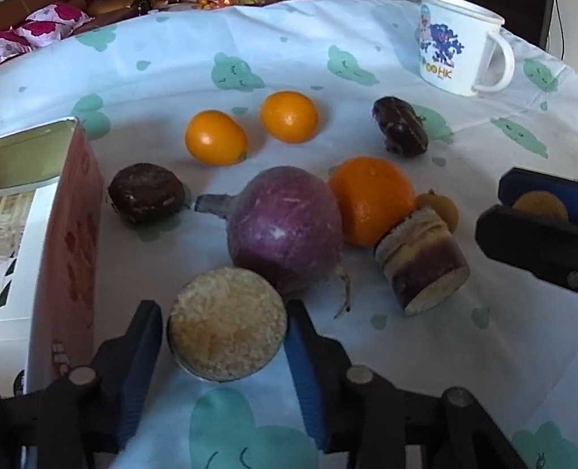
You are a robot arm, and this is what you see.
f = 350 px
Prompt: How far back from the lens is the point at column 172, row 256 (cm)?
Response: 16.5 cm, roughly.

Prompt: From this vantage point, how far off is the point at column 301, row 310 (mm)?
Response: About 111 mm from the camera.

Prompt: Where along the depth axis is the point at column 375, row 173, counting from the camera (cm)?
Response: 16.1 cm.

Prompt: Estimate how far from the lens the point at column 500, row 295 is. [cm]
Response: Somewhere near 15.7 cm.

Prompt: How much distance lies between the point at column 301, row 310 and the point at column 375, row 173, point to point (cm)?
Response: That's roughly 8.1 cm.

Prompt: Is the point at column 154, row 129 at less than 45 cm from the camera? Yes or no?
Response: yes

